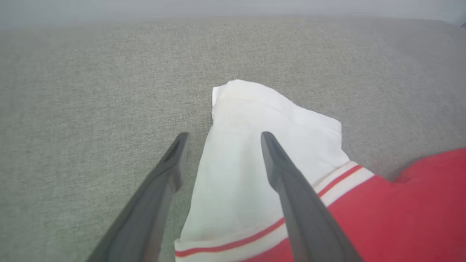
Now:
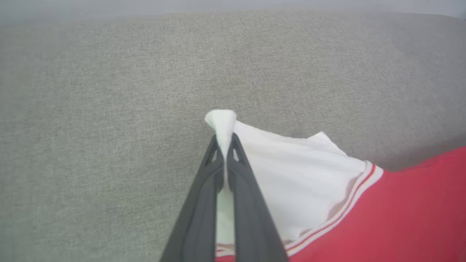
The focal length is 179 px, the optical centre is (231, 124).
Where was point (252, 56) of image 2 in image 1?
[232, 52]
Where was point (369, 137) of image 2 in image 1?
[370, 135]
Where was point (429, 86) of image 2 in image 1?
[430, 82]
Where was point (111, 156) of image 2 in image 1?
[60, 157]
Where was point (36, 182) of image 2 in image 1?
out of view
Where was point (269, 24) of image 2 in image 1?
[252, 23]
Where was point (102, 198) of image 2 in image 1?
[41, 207]
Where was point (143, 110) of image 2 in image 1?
[105, 106]
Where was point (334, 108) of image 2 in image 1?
[326, 104]
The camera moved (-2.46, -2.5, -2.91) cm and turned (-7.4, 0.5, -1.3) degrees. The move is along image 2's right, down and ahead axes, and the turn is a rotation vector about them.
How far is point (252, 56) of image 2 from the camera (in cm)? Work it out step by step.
In image 1: (232, 52)
Lens distortion: small
Without the rotation = (232, 52) rotated by (7.4, -0.5, 1.3) degrees = (232, 24)
Shift in y = 24 - 56 = -32 px
Pixels from centre = 24 - 124 = -100 px
Depth = (focal length * move down - pixels from centre * move ahead) / shift = (179 * (-2.5) - (-100) * (-2.91)) / (-32) = (-447.5 - 291) / (-32) = -738.5 / (-32) = 23.1 cm
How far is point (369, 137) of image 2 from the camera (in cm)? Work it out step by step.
In image 1: (370, 135)
Lens distortion: small
Without the rotation = (370, 135) rotated by (7.4, -0.5, 1.3) degrees = (367, 115)
Shift in y = 115 - 137 = -22 px
Pixels from centre = 115 - 124 = -9 px
Depth = (focal length * move down - pixels from centre * move ahead) / shift = (179 * (-2.5) - (-9) * (-2.91)) / (-22) = (-447.5 - 26.19) / (-22) = -473.69 / (-22) = 21.5 cm
